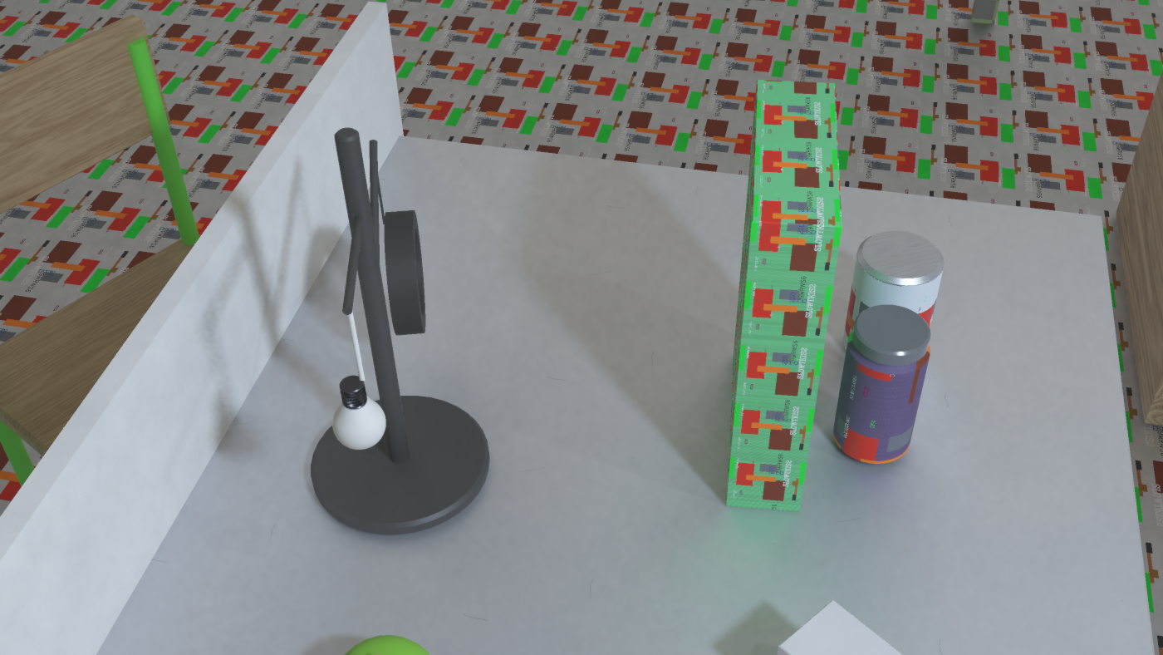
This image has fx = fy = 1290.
Compute the norm of the vector from the box at column 783, row 291 to the bulb at column 357, row 416. Measure in centimetres. Round it.
30
How far does the camera sit from the surface at column 883, row 259 in centimetres? Round it.
111
From the camera's viewpoint, is the surface at column 94, row 108 closer in than the bulb at column 357, row 416?
no
What depth would a depth sensor at the camera report for the jar at column 881, row 383 in centimetres? Round it.
101
How far is the box at column 783, row 291 from where the picture was taken in centimetres? Round it.
89
Need depth of the surface at column 290, row 41 from the camera. Measure in centimetres. Round it.
346
between the surface at column 744, row 24 and the surface at column 747, row 460 which is further from camera
surface at column 744, row 24
Can you tell how far the surface at column 247, row 376 is from the camera in centimetres? Round it.
115
